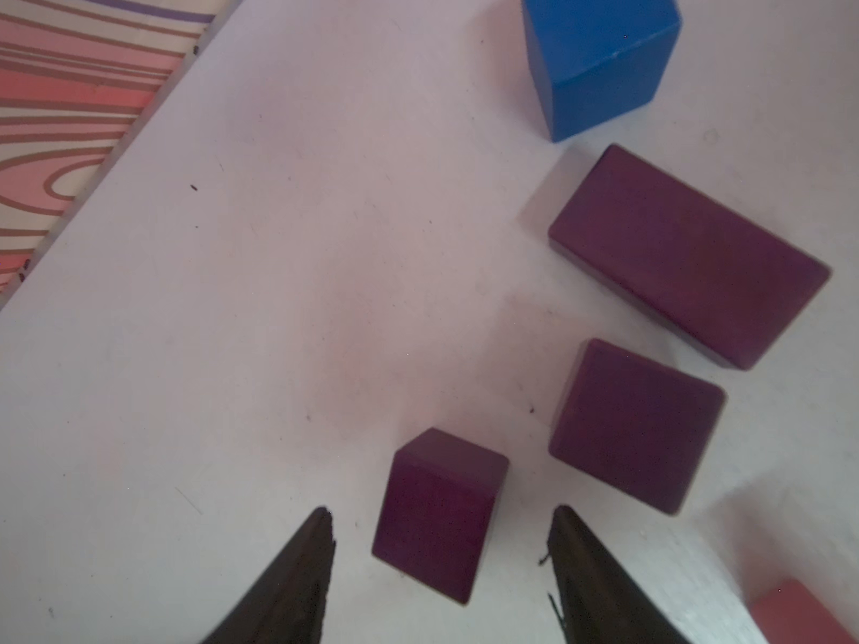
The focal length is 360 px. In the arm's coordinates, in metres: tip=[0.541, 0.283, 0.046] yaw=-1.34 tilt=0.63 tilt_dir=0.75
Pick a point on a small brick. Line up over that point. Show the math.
Small brick: pixel (438, 535)
Where the gripper would land: (448, 519)
Error right in the image ~ -0.002 m
Error up in the image ~ -0.005 m
Image right, in the arm's axes = (cos(yaw), sin(yaw)) = (cos(-1.34), sin(-1.34)) = (0.229, -0.973)
Image up, in the arm's axes = (-sin(yaw), cos(yaw)) = (0.973, 0.229)
Move = error right * image right + error up * image up = -0.002 * (0.229, -0.973) + (-0.005) * (0.973, 0.229) = (-0.005, 0.001) m
Target = tip + move = (0.541, 0.283) + (-0.005, 0.001) = (0.536, 0.284) m
Distance to move = sqrt((-0.005)**2 + 0.001**2) = 0.005 m
Lined up before the move (within 0.02 m)? 0.005 < 0.02, so yes
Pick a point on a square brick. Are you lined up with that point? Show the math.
Square brick: pixel (637, 427)
Where the gripper would land: (448, 519)
Error right in the image ~ 0.047 m
Error up in the image ~ 0.027 m
Image right, in the arm's axes = (cos(yaw), sin(yaw)) = (cos(-1.34), sin(-1.34)) = (0.229, -0.973)
Image up, in the arm's axes = (-sin(yaw), cos(yaw)) = (0.973, 0.229)
Move = error right * image right + error up * image up = 0.047 * (0.229, -0.973) + 0.027 * (0.973, 0.229) = (0.037, -0.040) m
Target = tip + move = (0.541, 0.283) + (0.037, -0.040) = (0.578, 0.243) m
Distance to move = sqrt(0.037**2 + (-0.040)**2) = 0.054 m
Lined up (within 0.02 m)? 0.054 >= 0.02, so no
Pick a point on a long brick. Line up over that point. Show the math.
Long brick: pixel (688, 253)
Where the gripper would land: (448, 519)
Error right in the image ~ 0.062 m
Error up in the image ~ 0.068 m
Image right, in the arm's axes = (cos(yaw), sin(yaw)) = (cos(-1.34), sin(-1.34)) = (0.229, -0.973)
Image up, in the arm's axes = (-sin(yaw), cos(yaw)) = (0.973, 0.229)
Move = error right * image right + error up * image up = 0.062 * (0.229, -0.973) + 0.068 * (0.973, 0.229) = (0.080, -0.045) m
Target = tip + move = (0.541, 0.283) + (0.080, -0.045) = (0.621, 0.238) m
Distance to move = sqrt(0.080**2 + (-0.045)**2) = 0.092 m
Lined up before the move (within 0.02 m)? 0.092 >= 0.02, so no
